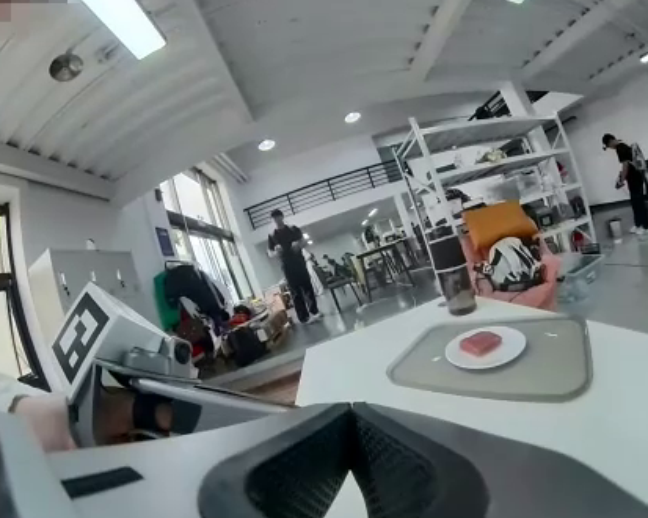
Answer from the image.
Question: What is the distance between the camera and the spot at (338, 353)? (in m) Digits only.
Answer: 0.67

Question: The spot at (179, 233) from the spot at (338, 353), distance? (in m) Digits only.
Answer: 4.74

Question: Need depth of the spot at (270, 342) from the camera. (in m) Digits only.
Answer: 2.83

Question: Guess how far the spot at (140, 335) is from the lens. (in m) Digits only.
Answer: 0.16

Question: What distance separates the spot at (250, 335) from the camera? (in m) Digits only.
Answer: 2.64

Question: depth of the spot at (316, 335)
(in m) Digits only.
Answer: 2.79

